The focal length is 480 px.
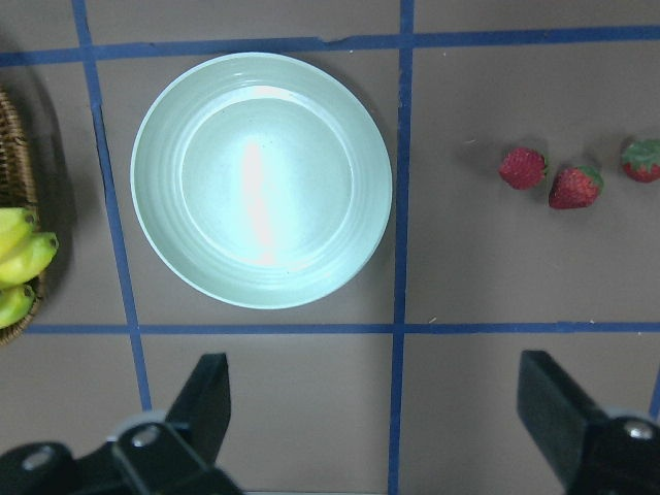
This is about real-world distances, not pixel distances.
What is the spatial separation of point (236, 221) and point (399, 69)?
0.565 ft

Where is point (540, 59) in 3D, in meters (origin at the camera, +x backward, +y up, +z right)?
(-0.351, 0.136, 0.148)

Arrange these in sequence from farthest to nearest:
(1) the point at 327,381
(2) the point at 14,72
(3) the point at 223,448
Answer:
(3) the point at 223,448 > (1) the point at 327,381 > (2) the point at 14,72

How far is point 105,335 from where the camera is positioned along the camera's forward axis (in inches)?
17.32

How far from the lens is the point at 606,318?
1.371ft

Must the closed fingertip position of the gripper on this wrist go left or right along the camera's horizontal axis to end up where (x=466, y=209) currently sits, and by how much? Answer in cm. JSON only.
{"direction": "right", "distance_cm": 9.2}

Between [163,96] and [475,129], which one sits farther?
[475,129]

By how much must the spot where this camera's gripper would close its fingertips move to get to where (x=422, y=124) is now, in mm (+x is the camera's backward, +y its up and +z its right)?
(-210, 132, 53)

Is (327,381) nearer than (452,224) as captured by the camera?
No

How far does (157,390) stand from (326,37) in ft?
1.145

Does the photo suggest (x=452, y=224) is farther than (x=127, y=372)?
No

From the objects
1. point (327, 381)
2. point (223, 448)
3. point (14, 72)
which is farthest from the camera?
point (223, 448)

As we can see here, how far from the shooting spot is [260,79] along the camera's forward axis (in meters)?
0.350

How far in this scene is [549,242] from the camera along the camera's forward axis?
1.304 feet

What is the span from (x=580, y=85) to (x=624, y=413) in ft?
0.989

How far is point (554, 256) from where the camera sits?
40.1 centimetres

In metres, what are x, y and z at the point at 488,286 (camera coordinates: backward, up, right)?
(-0.411, -0.034, 0.128)

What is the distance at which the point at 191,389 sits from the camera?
12.1 centimetres

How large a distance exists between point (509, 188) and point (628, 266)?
125 millimetres

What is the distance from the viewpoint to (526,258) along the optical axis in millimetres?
402

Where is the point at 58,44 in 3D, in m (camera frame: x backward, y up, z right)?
(-0.359, 0.151, -0.209)

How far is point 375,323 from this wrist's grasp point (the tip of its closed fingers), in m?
0.270

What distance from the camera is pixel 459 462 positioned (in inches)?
18.70

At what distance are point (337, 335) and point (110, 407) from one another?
0.236 metres

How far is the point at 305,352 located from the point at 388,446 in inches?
5.14

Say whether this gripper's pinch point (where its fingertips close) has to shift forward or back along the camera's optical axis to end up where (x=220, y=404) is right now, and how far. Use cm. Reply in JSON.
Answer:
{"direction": "back", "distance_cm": 2.5}

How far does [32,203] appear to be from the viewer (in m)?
0.361
